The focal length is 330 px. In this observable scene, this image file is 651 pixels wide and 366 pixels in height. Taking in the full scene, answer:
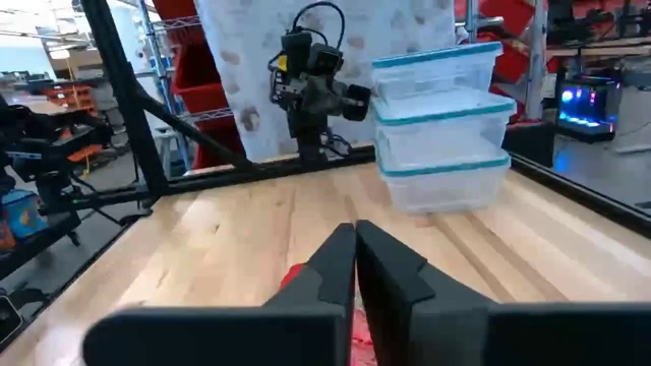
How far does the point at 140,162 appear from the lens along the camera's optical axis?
0.710m

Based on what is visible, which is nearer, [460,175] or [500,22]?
[460,175]

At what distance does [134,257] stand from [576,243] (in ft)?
2.004

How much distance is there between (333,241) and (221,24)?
1.133 metres

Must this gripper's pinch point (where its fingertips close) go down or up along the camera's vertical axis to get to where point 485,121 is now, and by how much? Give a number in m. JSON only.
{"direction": "up", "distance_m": 0.109}

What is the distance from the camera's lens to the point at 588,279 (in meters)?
0.329

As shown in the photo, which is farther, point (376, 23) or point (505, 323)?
point (376, 23)

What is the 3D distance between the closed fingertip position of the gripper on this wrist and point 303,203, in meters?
0.509

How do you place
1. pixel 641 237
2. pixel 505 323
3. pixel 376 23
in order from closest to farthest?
pixel 505 323 < pixel 641 237 < pixel 376 23

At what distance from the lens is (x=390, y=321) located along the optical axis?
69 mm

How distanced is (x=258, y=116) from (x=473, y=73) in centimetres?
79.0

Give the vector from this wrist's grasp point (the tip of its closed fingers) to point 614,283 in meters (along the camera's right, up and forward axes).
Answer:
(0.272, -0.078, 0.209)

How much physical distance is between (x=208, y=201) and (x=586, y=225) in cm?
65.1

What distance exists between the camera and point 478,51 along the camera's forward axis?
548mm

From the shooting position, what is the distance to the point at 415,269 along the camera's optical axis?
0.072m

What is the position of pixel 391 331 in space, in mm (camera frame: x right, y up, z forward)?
(14, -31, 69)

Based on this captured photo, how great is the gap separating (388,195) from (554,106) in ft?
12.199

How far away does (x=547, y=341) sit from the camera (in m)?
0.035

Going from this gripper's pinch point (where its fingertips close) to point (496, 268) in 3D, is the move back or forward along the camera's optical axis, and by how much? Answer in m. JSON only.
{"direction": "forward", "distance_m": 0.254}

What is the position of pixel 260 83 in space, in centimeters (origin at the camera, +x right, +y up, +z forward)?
(-22.3, 34.8, 113.8)

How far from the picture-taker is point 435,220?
0.484m

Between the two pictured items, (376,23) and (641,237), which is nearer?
(641,237)

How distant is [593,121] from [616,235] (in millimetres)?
3587

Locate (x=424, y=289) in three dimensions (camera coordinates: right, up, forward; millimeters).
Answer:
(19, -20, 64)

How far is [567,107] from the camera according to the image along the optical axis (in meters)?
3.309

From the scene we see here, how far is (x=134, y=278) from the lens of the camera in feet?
1.509

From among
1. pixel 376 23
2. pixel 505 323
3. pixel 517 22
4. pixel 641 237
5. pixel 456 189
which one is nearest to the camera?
pixel 505 323
